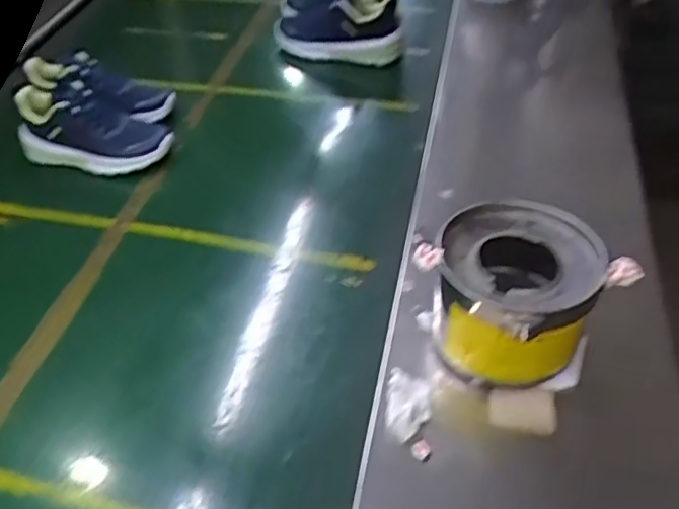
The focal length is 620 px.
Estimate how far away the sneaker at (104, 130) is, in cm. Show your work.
Opposite edges: (15, 104), (174, 134)
Physical span across the view ≈ 22.7 cm
Span in the image = √((174 − 15)² + (134 − 104)²) = 162 px
Distance from the camera = focal length × physical span ÷ span in the image = 620 × 22.7 ÷ 162 = 86.9 cm
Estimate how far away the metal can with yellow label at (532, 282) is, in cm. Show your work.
Opposite edges: (521, 199), (521, 386)
Physical span across the view ≈ 17.1 cm
Span in the image = 386 − 199 = 187 px
Distance from the camera = focal length × physical span ÷ span in the image = 620 × 17.1 ÷ 187 = 56.7 cm
